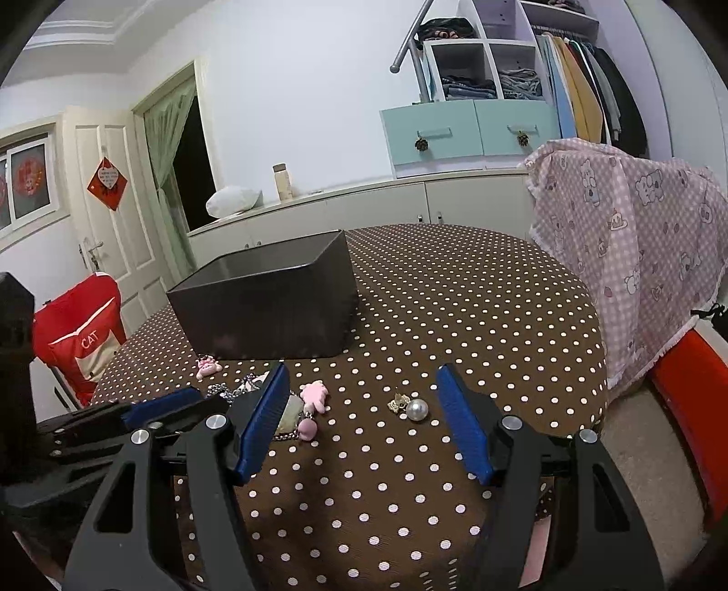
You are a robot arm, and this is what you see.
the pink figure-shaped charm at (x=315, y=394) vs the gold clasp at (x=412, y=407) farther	The pink figure-shaped charm.
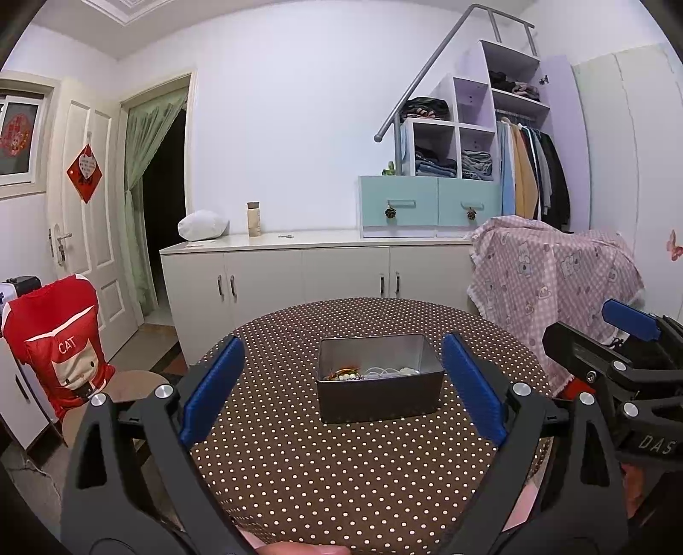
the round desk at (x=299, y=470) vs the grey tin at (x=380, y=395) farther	The grey tin.
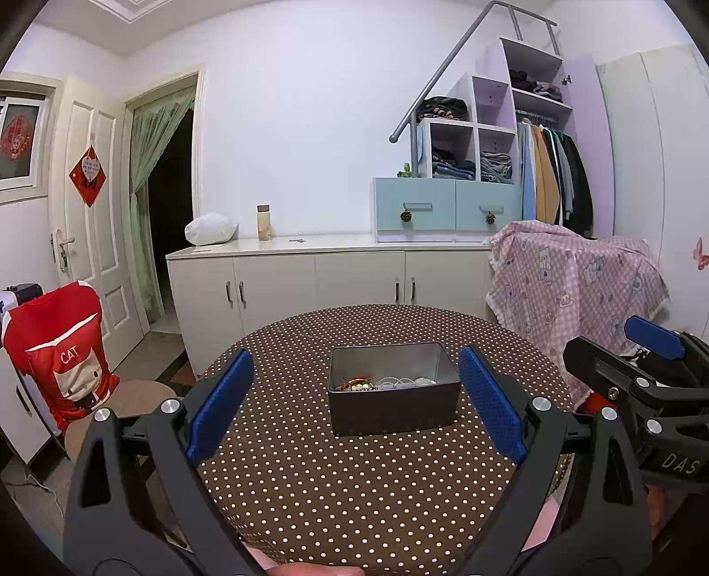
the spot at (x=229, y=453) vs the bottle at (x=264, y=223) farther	The bottle at (x=264, y=223).
